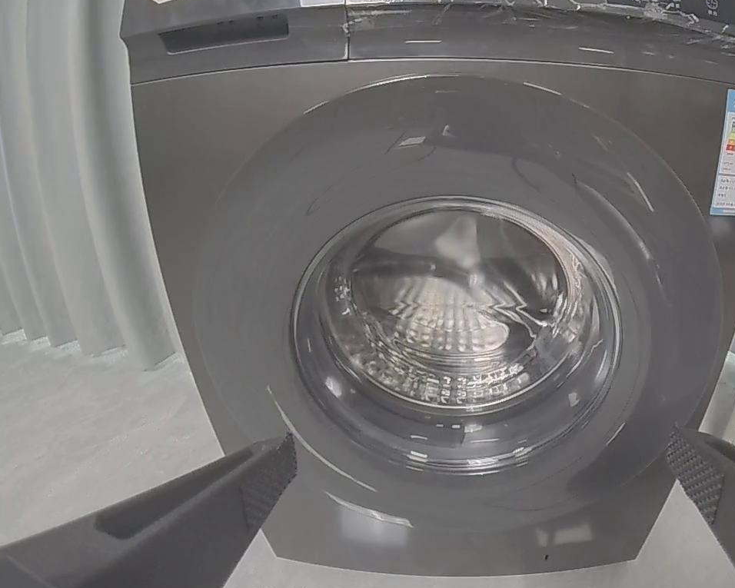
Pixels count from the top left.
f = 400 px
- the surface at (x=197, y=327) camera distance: 37.1 centimetres
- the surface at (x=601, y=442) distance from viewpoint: 33.9 centimetres
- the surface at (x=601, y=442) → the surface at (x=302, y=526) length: 42.4 centimetres
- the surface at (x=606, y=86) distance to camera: 22.8 centimetres
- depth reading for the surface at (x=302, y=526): 54.8 centimetres
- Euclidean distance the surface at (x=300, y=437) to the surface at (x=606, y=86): 42.7 centimetres
